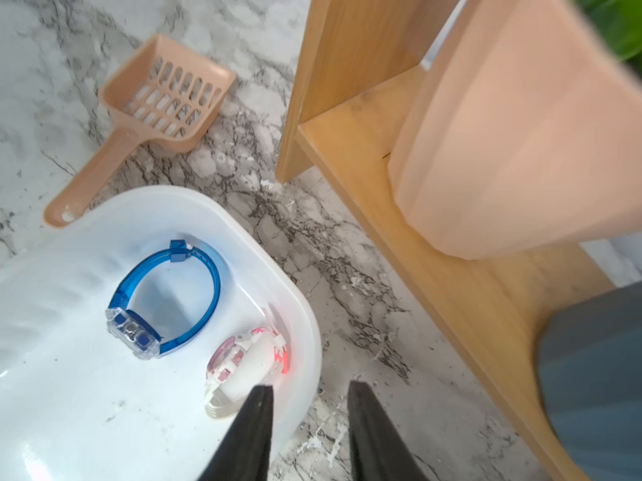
<question>How far does the hand have to reach forward to get level with the translucent blue watch? Measure in centimetres.</question>
<answer>The axial distance from the jaws to the translucent blue watch is 6.6 cm.</answer>
<question>Right or left: which way to slide the gripper toward the translucent blue watch?</question>
<answer>With respect to the fingers, the translucent blue watch is located on the left.</answer>
